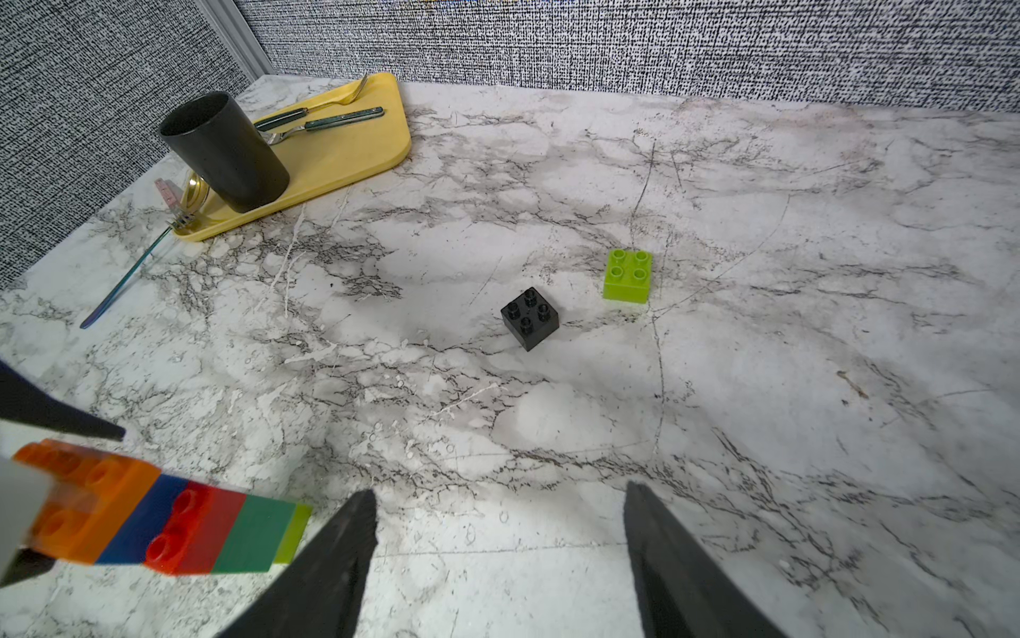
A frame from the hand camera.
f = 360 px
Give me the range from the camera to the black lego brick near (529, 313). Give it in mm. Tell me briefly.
270 millimetres, roughly.
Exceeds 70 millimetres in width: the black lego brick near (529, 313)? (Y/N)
N
